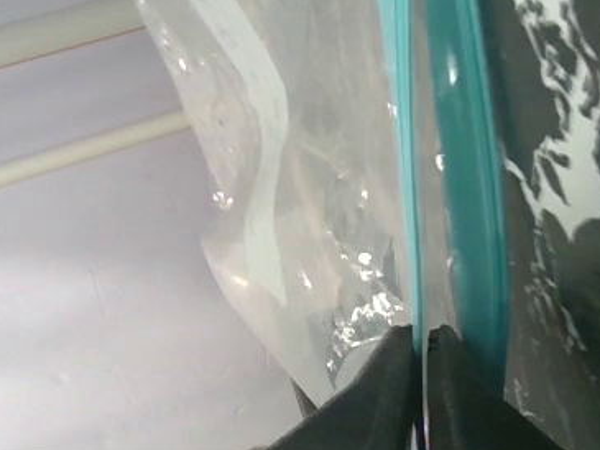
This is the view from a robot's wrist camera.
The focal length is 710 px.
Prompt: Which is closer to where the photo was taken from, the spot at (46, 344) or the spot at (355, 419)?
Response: spot at (355, 419)

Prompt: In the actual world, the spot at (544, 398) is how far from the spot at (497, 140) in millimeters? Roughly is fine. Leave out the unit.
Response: 51

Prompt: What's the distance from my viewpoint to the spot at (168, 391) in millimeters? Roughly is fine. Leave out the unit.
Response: 1033

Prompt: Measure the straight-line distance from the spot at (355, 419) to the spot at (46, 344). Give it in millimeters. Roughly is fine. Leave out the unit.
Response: 990

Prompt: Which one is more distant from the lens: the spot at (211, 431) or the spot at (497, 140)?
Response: spot at (211, 431)

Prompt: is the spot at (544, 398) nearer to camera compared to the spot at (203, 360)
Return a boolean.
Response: True

